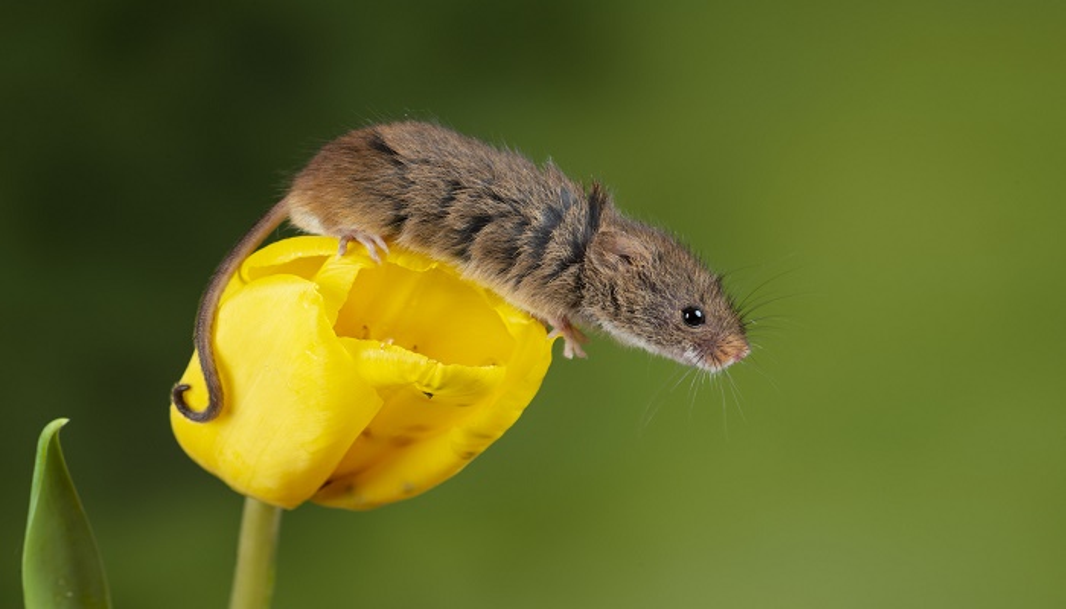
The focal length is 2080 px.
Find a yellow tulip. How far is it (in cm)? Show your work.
Position in the image: (357, 375)
Edge pixels: (171, 405), (548, 347)
Apparent size = √((548 - 171)² + (405 - 347)²) = 381 px
Real size ≈ 4.6 cm
Depth = focal length · real size / apparent size = 2080 · 4.6 / 381 = 25.1 cm
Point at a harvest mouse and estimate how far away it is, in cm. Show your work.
Position in the image: (497, 245)
Edge pixels: (277, 204), (730, 300)
Apparent size = √((730 - 277)² + (300 - 204)²) = 463 px
Real size ≈ 6.4 cm
Depth = focal length · real size / apparent size = 2080 · 6.4 / 463 = 28.8 cm
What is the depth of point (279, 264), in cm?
25.3
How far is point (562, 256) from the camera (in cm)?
29.3
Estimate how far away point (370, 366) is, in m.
0.240
